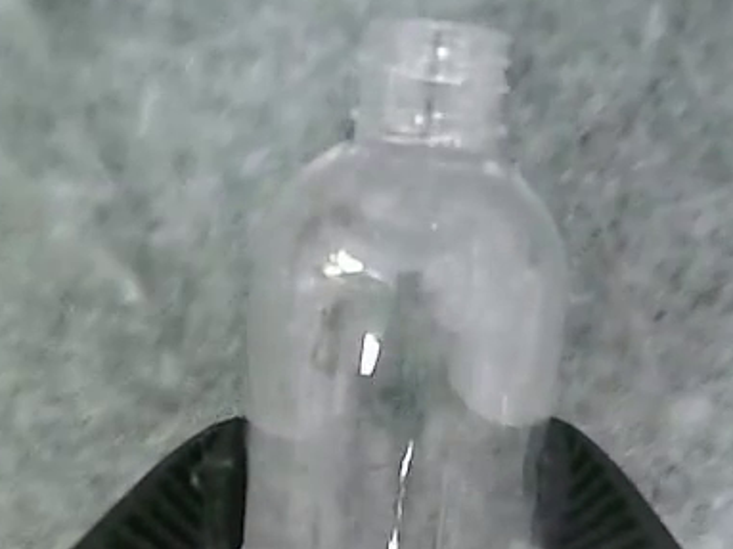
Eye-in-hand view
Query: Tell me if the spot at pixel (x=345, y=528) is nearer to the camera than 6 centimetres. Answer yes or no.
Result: no
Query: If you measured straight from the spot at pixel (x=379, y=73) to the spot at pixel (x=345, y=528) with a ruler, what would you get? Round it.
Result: 7 centimetres
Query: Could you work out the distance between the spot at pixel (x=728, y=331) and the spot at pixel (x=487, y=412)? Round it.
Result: 5 centimetres
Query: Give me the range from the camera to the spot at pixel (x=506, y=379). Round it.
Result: 13 centimetres
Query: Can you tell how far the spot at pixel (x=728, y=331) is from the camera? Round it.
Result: 14 centimetres
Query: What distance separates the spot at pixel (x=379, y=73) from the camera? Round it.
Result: 12 centimetres
